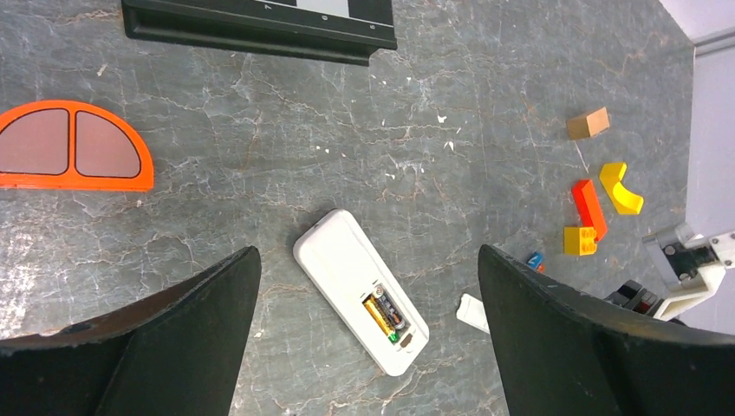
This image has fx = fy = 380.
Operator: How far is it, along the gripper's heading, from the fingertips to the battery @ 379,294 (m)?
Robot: 0.043 m
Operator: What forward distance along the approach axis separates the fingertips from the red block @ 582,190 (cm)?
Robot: 21.3 cm
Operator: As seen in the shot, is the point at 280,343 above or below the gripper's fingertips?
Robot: below
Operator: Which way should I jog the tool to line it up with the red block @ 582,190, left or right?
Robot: right
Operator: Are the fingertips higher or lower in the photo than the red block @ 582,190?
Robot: lower
